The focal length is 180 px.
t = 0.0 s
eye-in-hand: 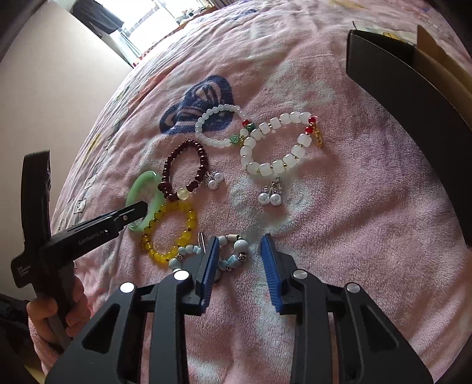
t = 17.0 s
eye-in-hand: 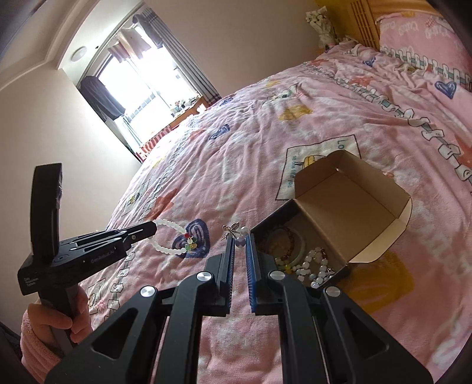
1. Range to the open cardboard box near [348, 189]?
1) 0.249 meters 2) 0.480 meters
1) 0.249 meters
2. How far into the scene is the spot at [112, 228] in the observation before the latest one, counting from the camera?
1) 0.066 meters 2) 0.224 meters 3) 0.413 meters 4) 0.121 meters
4) 0.121 meters
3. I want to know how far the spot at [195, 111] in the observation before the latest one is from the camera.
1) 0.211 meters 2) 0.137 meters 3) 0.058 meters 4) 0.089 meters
1) 0.211 meters
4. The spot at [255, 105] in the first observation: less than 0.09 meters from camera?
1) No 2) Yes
1) No
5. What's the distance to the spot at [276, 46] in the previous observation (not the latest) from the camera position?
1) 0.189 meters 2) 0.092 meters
1) 0.189 meters
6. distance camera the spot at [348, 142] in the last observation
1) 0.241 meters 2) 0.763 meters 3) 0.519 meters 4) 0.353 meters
4) 0.353 meters
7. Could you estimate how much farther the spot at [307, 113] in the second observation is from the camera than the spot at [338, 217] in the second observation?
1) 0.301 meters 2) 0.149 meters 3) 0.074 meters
1) 0.301 meters
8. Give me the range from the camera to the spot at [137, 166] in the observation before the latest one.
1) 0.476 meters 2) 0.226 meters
2) 0.226 meters
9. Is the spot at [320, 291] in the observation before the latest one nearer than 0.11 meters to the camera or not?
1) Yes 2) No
1) Yes
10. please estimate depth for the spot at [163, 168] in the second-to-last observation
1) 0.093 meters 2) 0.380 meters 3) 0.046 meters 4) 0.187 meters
4) 0.187 meters
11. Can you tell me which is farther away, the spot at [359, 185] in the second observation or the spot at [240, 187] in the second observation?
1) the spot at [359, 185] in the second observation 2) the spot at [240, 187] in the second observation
2) the spot at [240, 187] in the second observation
